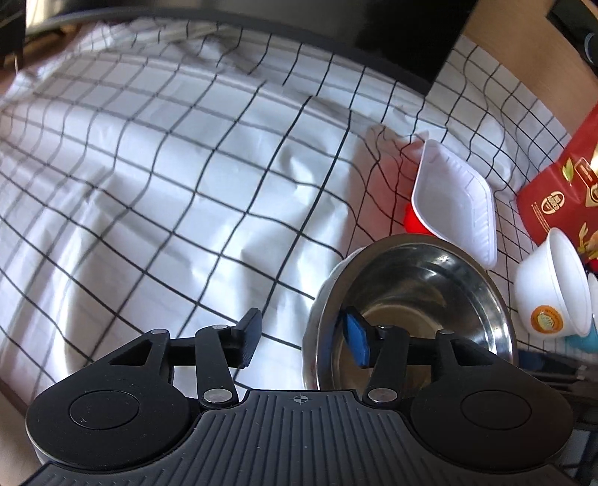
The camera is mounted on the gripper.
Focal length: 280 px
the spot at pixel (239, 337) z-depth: 3.9 inches.
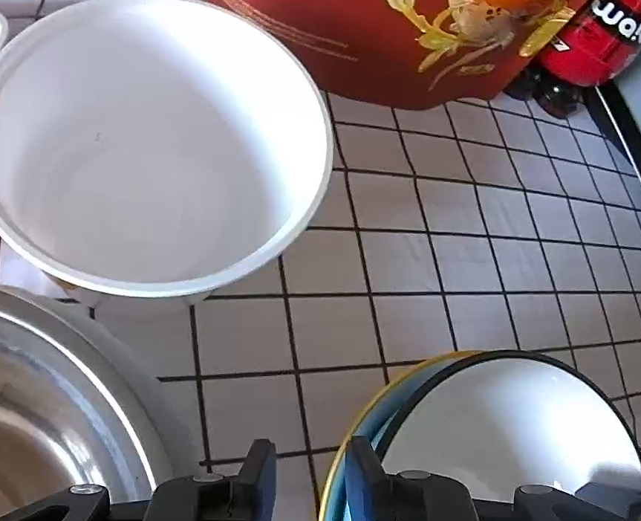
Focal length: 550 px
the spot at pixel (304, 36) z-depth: 12.5 inches.
